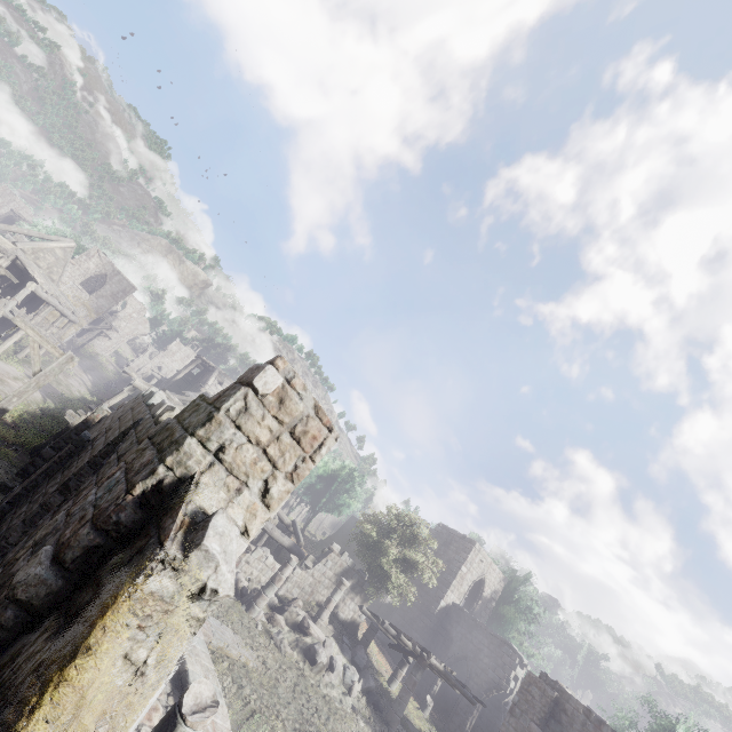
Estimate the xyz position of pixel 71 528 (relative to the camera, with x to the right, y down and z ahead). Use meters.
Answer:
(-2.82, 1.56, 3.50)

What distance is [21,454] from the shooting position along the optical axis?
50.0 feet

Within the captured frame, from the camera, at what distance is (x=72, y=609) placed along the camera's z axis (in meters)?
2.87

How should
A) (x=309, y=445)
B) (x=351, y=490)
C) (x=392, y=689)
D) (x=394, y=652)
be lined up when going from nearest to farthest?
(x=309, y=445) < (x=392, y=689) < (x=394, y=652) < (x=351, y=490)

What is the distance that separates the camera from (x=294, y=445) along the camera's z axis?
4.22 metres

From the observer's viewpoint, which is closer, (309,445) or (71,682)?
(71,682)

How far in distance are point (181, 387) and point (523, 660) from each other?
42472 mm

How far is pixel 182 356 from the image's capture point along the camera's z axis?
68.8 meters

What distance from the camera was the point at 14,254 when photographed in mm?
23266

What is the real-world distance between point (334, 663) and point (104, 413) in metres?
14.1

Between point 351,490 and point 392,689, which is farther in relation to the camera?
point 351,490

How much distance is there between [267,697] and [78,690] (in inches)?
521

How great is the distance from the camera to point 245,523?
3.97 m

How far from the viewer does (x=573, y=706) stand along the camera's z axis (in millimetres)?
15062

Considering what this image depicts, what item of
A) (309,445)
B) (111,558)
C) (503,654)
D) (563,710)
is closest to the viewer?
(111,558)

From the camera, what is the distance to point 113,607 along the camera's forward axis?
2.50 m

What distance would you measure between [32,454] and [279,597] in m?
13.2

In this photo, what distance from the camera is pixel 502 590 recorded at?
3316 centimetres

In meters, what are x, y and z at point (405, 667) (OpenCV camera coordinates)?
(2.24, 17.07, 20.73)

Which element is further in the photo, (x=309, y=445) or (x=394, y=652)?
(x=394, y=652)

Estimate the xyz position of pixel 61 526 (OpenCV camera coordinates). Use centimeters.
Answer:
(-315, 166, 378)

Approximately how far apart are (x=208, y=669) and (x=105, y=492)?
9.54 meters

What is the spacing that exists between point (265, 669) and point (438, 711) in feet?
63.7
